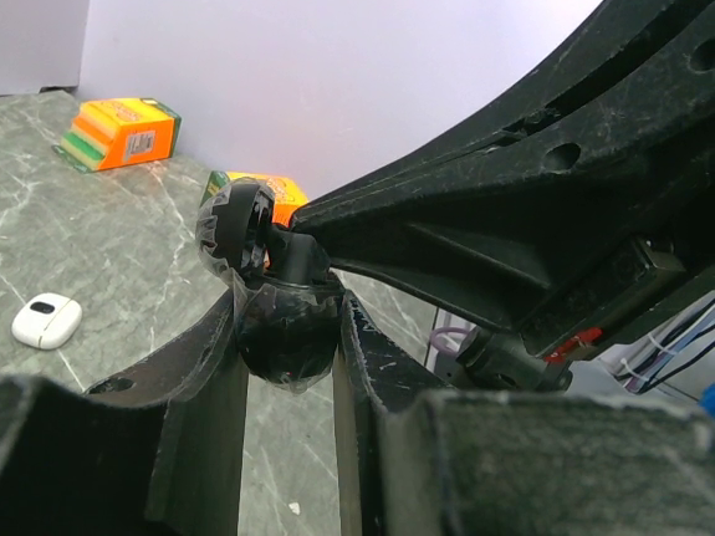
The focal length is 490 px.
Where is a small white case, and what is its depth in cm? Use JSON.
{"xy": [50, 317], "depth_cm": 40.2}
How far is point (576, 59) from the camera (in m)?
0.13
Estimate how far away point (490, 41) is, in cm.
62.0
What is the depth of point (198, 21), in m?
0.74
